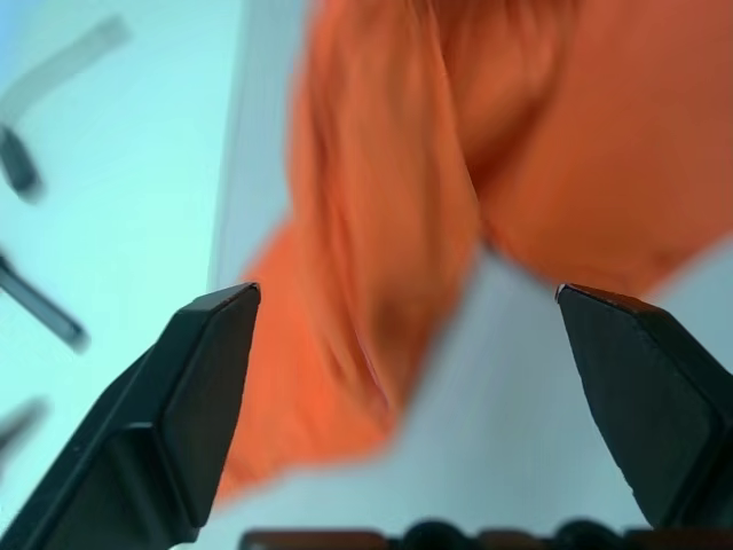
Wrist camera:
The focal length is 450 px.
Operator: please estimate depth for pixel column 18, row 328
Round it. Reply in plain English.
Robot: Roughly 15 inches.
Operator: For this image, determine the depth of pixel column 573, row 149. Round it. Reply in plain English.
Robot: About 9 inches from the camera.
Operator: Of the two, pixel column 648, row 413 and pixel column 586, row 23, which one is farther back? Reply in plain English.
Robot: That's pixel column 586, row 23.
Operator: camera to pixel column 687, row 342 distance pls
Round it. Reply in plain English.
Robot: Close to 3 inches.
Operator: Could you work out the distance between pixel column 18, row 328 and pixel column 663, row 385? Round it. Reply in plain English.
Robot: approx 18 inches
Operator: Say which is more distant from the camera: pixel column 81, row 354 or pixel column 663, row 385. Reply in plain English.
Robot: Probably pixel column 81, row 354.
